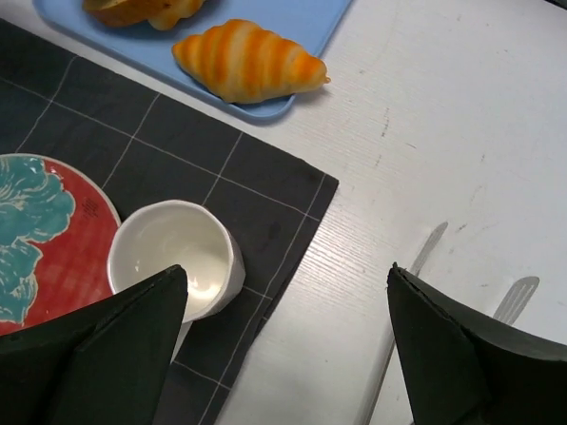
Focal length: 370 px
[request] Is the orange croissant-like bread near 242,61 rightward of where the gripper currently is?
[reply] no
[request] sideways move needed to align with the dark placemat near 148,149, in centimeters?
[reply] left 15.0 centimeters
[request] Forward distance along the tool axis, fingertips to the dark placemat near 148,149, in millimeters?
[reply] 218 millimeters
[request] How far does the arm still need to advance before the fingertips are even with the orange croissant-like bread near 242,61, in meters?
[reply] 0.254 meters
